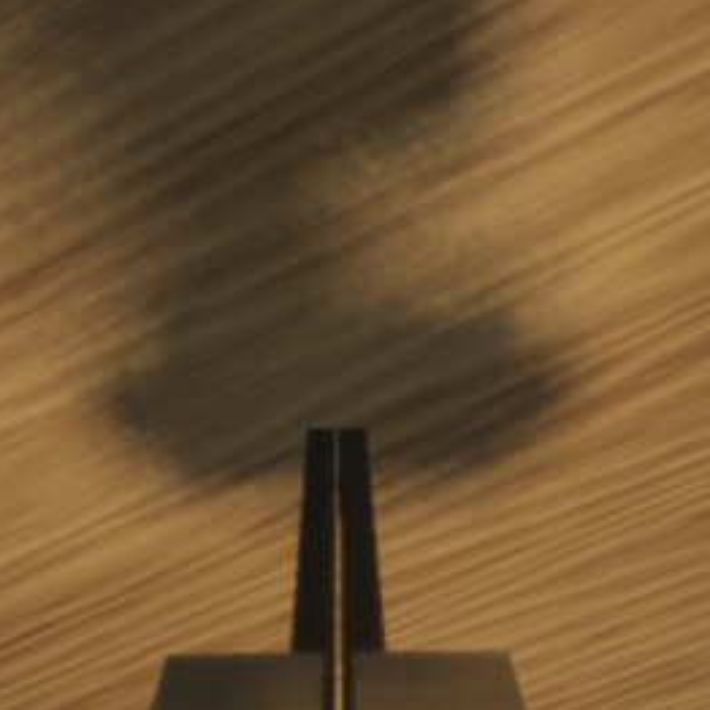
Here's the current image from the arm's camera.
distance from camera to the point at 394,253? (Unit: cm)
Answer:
11.3 cm
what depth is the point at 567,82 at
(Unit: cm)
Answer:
10.1 cm
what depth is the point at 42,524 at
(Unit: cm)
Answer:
13.9 cm
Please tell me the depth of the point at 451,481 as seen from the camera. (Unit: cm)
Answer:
14.2 cm
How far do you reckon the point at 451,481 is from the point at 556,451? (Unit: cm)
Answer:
2.5 cm
